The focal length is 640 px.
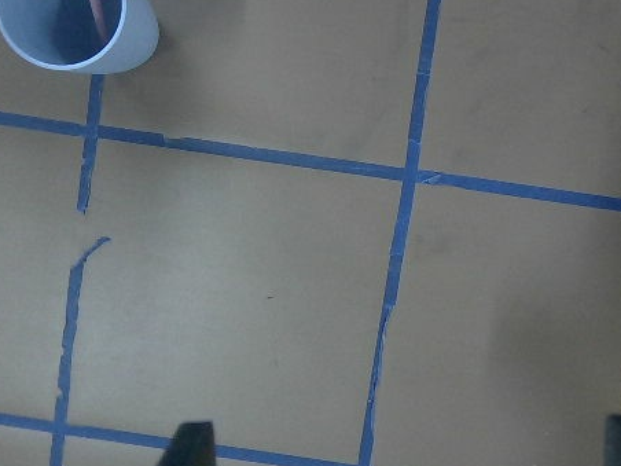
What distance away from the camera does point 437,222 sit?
48.4 cm

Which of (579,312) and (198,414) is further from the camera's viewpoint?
(198,414)

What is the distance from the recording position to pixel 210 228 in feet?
1.64

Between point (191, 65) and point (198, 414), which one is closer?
point (191, 65)

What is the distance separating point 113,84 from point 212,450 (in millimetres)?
401

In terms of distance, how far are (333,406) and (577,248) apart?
0.23 metres

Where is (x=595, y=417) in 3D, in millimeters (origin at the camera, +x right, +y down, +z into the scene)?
(223, 145, 493)

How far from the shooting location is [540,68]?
1.510 ft

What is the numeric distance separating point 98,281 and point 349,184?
210mm

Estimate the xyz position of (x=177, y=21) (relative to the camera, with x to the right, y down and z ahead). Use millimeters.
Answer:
(-99, -159, 480)

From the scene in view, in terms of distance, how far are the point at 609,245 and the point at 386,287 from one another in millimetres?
173

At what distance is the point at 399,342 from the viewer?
1.638 ft

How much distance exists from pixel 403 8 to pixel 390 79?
5.2 centimetres

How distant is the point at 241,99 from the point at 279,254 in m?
0.12

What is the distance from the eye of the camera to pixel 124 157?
0.50 metres

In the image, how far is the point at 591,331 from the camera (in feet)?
1.59

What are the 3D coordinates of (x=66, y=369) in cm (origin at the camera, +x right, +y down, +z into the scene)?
(-19.2, 10.7, 52.6)

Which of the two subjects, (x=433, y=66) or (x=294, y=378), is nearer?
(x=433, y=66)

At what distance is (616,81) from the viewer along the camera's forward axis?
457 mm

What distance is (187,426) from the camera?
14.7cm

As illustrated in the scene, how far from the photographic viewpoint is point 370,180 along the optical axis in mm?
484
